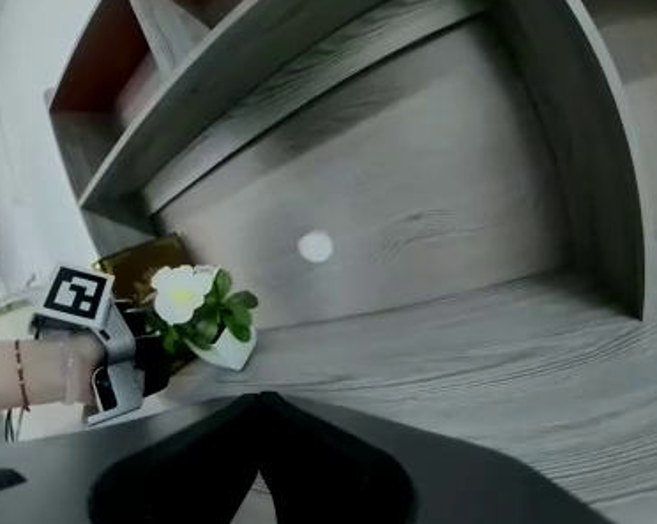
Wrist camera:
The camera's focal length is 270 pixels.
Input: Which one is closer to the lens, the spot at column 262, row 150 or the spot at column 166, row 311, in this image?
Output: the spot at column 166, row 311
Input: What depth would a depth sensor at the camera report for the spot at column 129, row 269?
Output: 13.4 inches
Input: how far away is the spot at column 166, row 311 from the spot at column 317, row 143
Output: 10.2 inches
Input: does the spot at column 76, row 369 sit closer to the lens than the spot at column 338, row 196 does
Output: yes
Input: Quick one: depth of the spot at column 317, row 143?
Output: 12.3 inches
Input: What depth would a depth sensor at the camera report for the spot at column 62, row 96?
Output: 10.8 inches
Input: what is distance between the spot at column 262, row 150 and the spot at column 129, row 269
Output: 10.8 inches
